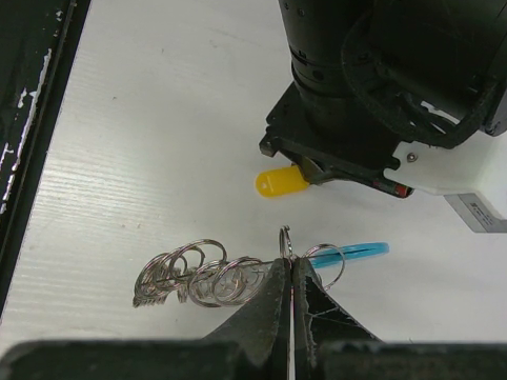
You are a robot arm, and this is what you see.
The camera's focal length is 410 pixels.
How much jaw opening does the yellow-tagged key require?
2.1 cm.
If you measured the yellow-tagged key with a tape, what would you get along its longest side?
3.8 cm.
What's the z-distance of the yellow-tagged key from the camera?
32.9 cm.
